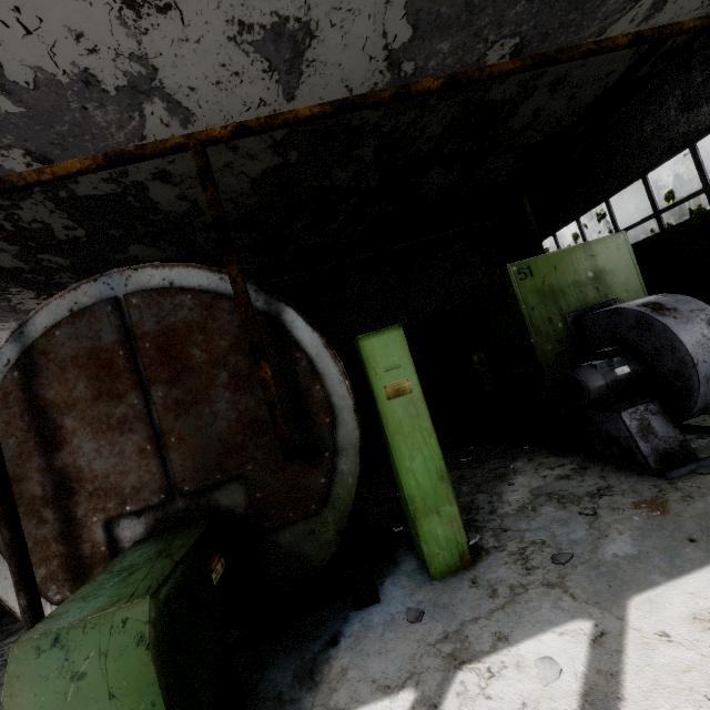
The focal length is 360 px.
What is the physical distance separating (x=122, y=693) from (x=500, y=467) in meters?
5.18

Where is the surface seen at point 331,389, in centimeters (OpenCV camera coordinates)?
(-23, 34, 344)

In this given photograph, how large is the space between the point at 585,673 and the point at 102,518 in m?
3.80

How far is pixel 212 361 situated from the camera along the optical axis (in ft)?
10.9

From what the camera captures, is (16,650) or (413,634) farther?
(413,634)

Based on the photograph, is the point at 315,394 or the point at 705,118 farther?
the point at 705,118

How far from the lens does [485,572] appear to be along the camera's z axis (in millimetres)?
3295

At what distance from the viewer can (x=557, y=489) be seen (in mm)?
4406

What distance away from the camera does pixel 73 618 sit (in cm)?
192

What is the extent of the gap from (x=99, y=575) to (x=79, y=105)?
240 inches

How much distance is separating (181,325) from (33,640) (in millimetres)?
2305

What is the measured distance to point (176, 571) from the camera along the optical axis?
2.18 metres

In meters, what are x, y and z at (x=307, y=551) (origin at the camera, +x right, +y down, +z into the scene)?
(-0.44, 1.84, 3.32)

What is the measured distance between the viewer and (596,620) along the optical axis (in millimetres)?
2459

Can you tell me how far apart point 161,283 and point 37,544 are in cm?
253

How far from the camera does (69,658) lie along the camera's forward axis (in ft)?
5.84

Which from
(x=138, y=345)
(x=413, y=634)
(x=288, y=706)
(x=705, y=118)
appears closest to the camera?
(x=288, y=706)

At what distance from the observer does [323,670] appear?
275 cm

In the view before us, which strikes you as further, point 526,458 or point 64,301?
point 526,458

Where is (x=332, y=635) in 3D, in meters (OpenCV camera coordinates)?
(-0.20, 2.45, 3.11)

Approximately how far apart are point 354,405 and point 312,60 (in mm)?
5456

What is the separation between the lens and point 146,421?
325 centimetres

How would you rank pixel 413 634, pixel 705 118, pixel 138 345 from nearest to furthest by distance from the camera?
1. pixel 413 634
2. pixel 138 345
3. pixel 705 118
